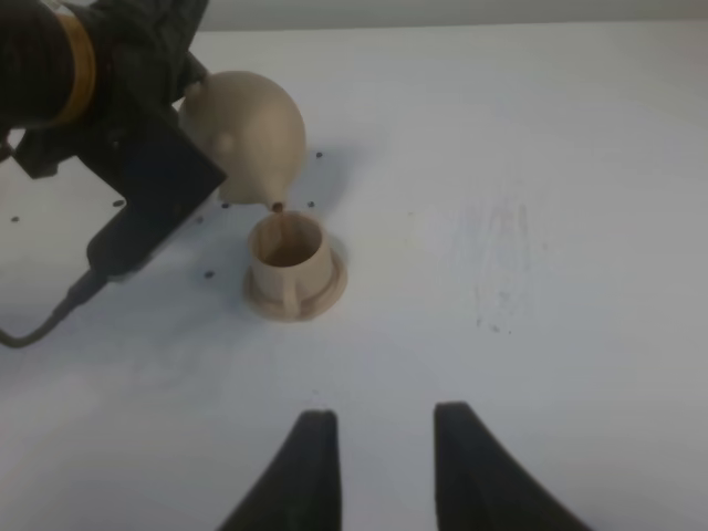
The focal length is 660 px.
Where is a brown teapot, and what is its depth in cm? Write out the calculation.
Location: (260, 132)
Opposite edges: (215, 75), (284, 201)
Apparent size = √((284 - 215)² + (201 - 75)²) = 144 px
Actual size ≈ 7.7 cm
Depth = focal length × actual size / apparent size = 660 × 7.7 / 144 = 35.3 cm
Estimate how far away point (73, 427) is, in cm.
40.5
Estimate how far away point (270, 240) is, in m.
0.443
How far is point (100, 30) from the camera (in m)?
0.274
